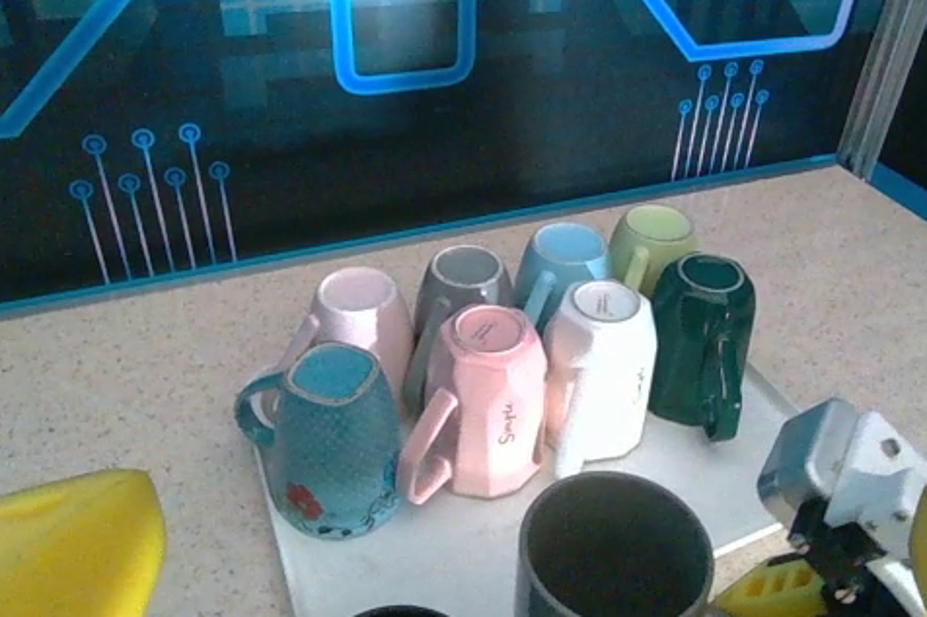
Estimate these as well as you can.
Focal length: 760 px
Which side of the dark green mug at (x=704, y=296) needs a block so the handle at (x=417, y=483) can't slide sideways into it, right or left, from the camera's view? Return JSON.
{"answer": "left"}
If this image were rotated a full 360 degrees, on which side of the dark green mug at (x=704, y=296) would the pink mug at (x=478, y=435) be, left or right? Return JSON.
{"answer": "left"}
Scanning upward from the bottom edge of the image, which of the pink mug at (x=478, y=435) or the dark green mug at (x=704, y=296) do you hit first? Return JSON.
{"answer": "the pink mug"}
